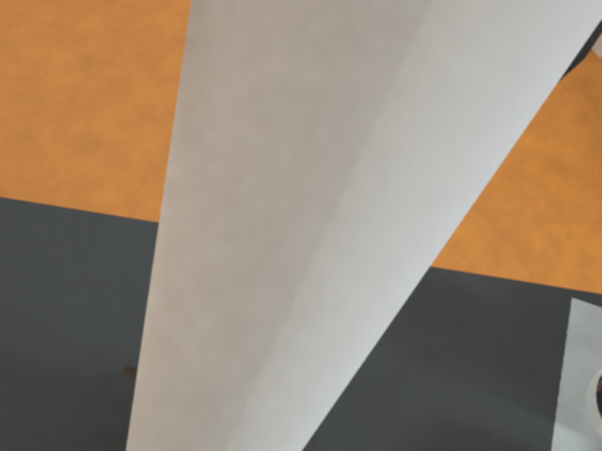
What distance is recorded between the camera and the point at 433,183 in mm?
165

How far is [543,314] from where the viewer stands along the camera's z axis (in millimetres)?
659

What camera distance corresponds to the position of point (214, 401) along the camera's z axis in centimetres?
26.9

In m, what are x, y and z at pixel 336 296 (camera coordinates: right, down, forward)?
(0.008, 0.017, 0.203)

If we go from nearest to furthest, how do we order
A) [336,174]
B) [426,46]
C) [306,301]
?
1. [426,46]
2. [336,174]
3. [306,301]

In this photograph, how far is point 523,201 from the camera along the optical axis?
1837 mm

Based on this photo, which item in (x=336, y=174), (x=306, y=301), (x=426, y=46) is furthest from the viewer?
(x=306, y=301)

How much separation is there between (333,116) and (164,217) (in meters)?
0.094

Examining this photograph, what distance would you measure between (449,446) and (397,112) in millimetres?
496

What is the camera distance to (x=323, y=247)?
0.183m

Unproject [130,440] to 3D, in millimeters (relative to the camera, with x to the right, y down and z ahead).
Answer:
(-78, 99, 388)

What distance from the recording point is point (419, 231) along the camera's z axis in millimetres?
184

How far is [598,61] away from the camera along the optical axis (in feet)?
6.715

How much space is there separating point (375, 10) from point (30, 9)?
183.4cm

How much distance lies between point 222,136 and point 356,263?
0.043m

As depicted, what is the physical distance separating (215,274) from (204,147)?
4.1cm

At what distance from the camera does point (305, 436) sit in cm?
31.1

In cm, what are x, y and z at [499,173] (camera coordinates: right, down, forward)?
(43.5, -11.5, 185.6)

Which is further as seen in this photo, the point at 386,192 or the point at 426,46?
the point at 386,192

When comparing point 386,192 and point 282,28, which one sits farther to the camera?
point 386,192

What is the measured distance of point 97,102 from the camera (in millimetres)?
1746

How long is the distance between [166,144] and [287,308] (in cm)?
156.3
